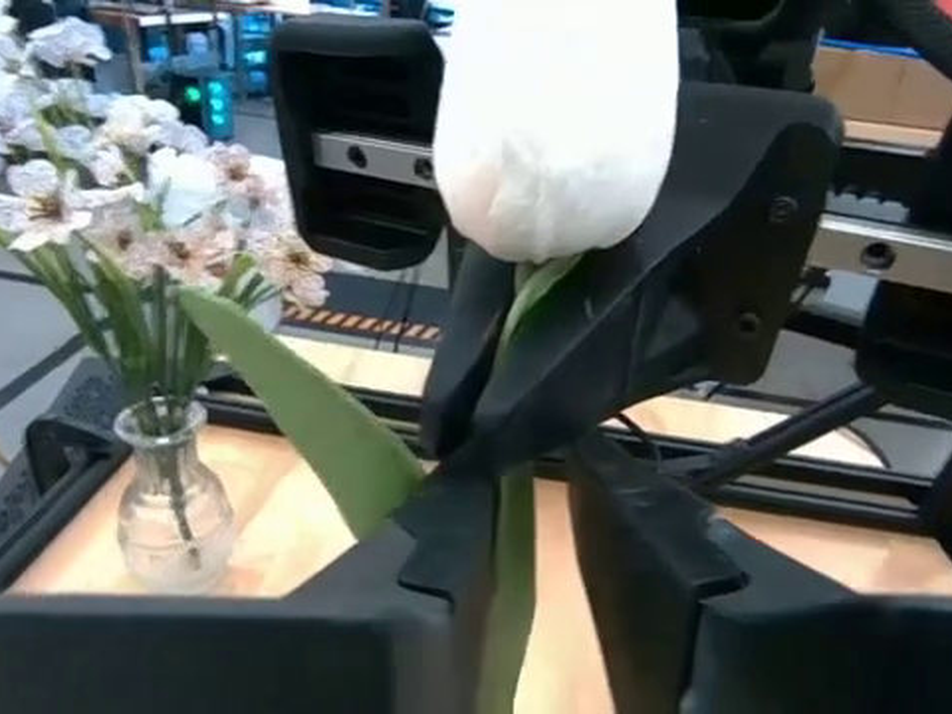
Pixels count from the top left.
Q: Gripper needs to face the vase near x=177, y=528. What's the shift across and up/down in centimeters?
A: left by 20.2 cm; down by 18.4 cm
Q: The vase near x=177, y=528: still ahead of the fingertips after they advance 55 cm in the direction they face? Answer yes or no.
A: no
